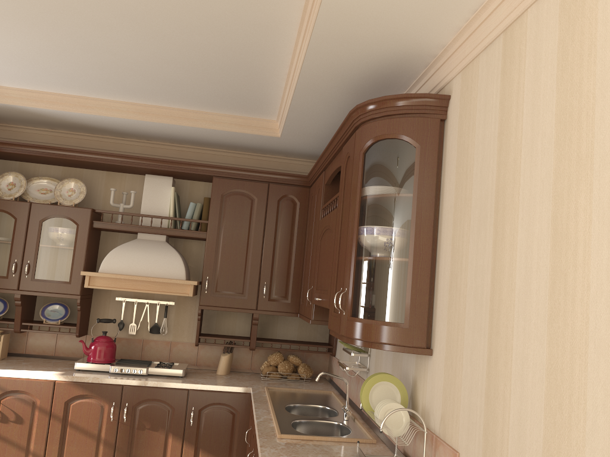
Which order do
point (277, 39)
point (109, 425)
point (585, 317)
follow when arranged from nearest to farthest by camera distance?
point (585, 317)
point (277, 39)
point (109, 425)

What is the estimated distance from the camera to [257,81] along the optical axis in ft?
9.50

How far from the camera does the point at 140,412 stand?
3.29 meters

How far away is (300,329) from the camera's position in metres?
4.06

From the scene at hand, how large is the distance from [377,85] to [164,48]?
1053 mm

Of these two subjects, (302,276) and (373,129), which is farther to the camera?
(302,276)

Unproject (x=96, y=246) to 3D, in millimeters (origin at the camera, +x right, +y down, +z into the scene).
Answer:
(-1518, 128, 3842)

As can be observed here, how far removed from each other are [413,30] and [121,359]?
2.89 metres

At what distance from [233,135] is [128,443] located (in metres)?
2.09

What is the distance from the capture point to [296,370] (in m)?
3.84

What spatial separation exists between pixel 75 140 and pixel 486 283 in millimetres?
3367

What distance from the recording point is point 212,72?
2825 mm

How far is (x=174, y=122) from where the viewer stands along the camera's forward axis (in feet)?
11.5

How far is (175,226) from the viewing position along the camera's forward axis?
13.0ft

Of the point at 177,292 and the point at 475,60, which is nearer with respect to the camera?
the point at 475,60

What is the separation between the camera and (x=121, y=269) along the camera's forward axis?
358 cm

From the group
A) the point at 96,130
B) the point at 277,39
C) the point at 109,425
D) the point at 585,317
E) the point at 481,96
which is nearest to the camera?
the point at 585,317

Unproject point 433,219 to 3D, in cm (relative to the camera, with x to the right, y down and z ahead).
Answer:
(50, -4, 207)

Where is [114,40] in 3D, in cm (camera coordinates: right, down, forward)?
(-92, -91, 254)

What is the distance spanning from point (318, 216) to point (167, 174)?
130 centimetres

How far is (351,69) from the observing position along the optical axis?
2385 mm

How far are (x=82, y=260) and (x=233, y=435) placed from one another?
5.08ft

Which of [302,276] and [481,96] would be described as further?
[302,276]
